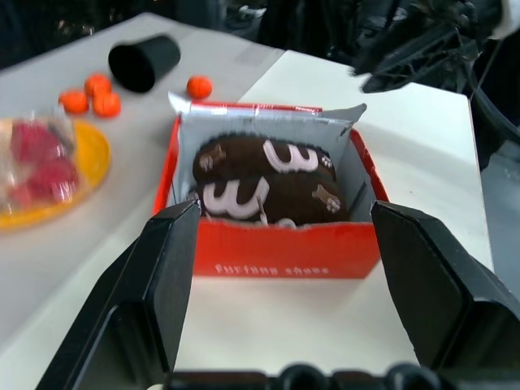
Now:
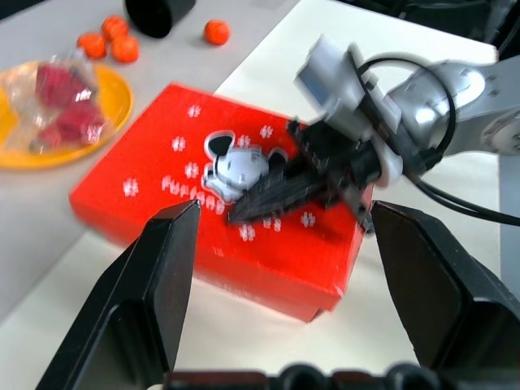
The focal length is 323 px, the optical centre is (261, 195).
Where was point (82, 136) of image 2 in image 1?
[54, 194]
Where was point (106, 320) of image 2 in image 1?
on the gripper
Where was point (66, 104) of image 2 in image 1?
[39, 161]
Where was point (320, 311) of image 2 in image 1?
hidden
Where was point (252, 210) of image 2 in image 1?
moved
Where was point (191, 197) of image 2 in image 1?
hidden
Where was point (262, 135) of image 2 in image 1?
moved
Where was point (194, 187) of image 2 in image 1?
hidden
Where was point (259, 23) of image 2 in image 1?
[241, 77]
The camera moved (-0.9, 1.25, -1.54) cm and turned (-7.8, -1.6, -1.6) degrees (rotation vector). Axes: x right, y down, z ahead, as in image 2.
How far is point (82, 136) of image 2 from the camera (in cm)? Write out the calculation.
Same point in image 1: (54, 194)
Lens distortion: small
Corrected for the turn = (54, 194) rotated by (7.8, 1.6, 1.6) degrees = (65, 144)
Parallax in x = 65 − 82 = -17 px
Pixels from centre = 65 − 261 = -196 px
Depth = (focal length × move right − pixels from centre × move ahead) ÷ parallax = (323 × (-0.9) − (-196) × (-1.54)) ÷ (-17) = (-290.7 − 301.84) ÷ (-17) = -592.54 ÷ (-17) = 34.9 cm
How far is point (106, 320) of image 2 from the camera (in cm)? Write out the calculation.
Same point in image 1: it moves with the camera, so can't triangulate
Estimated depth ≈ 5.7 cm
